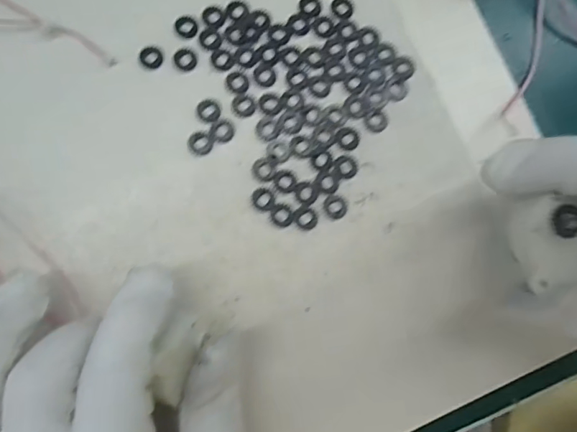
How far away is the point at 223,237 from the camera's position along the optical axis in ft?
0.70

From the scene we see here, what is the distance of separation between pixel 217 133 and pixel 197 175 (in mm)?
20

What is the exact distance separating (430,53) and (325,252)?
10.3 centimetres

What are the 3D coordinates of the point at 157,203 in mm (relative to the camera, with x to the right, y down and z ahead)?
(-55, -6, 211)

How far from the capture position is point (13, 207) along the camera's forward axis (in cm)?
20.3

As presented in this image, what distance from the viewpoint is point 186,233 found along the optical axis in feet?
0.69

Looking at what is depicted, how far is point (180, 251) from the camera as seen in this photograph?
21.0 centimetres

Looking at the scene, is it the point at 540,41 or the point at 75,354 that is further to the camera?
the point at 540,41

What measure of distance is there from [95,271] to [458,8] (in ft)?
0.65

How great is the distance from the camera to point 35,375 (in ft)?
0.53

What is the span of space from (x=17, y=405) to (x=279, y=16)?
0.588 feet

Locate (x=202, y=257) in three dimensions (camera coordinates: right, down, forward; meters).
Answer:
(-0.036, 0.017, 0.211)

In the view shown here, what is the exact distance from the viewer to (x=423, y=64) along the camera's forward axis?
224 mm

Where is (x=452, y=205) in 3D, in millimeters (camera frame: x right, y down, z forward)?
(71, -5, 219)

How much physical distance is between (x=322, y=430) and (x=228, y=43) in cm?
16.7

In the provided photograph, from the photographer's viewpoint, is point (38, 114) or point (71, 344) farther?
point (38, 114)

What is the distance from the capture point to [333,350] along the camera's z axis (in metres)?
0.21

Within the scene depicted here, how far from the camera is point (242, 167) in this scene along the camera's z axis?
21.4 cm

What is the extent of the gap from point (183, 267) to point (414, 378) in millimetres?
105

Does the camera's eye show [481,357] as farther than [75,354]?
Yes

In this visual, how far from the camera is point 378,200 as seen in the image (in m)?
0.22
